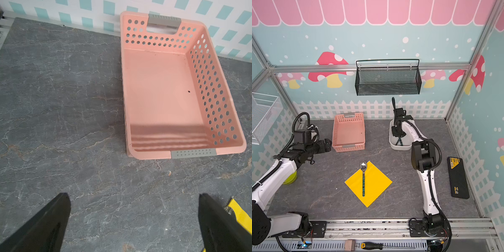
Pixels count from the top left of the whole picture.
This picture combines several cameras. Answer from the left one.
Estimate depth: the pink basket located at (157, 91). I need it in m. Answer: 0.342 meters
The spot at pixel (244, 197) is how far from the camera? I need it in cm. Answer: 29.1 centimeters
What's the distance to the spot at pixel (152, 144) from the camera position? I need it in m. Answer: 0.298 meters
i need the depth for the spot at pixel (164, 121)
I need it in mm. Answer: 319 millimeters
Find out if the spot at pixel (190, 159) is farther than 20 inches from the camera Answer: No
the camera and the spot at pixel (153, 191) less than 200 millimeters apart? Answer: No
